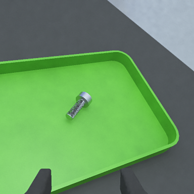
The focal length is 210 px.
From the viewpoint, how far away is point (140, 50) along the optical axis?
45.6cm

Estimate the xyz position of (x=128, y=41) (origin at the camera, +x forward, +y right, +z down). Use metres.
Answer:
(0.464, 0.069, -0.120)

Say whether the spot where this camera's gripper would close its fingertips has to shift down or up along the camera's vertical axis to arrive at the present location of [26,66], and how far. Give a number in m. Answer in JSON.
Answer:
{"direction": "up", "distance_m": 0.100}

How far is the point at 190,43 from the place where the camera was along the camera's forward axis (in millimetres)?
2128

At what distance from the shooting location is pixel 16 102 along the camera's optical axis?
11.81 inches

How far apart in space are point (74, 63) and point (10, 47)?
112 millimetres

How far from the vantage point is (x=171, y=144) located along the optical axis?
30.4cm

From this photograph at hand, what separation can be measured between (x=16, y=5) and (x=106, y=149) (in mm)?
343

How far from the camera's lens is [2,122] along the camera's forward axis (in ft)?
0.908

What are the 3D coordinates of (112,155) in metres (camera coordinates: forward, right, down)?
(0.294, 0.021, 0.080)

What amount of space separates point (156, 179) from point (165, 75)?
215mm

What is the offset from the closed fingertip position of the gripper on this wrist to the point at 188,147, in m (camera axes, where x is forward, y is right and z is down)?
(0.207, 0.153, 0.028)

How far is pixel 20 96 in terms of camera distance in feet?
1.007

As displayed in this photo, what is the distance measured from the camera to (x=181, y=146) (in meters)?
0.339

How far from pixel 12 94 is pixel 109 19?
11.68 inches

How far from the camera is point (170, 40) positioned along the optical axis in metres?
2.062

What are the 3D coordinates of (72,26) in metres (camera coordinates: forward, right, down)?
(0.442, -0.051, -0.148)

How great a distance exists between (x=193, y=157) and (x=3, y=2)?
1.480 ft

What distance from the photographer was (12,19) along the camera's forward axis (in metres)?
0.403

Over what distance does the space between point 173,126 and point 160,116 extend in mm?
28
